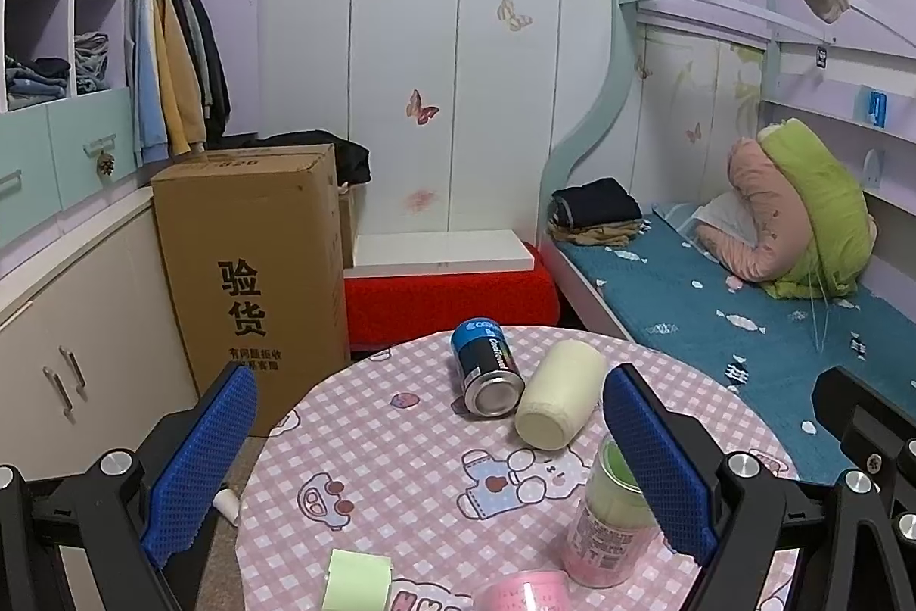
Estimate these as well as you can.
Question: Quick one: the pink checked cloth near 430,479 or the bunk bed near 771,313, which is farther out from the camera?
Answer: bunk bed

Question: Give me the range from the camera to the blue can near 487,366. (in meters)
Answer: 0.459

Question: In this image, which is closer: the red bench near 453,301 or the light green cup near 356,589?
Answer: light green cup

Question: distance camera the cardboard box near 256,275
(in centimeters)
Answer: 109.0

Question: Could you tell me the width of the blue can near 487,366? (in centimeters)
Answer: 5.8

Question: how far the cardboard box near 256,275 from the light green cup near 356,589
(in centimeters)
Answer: 94.6

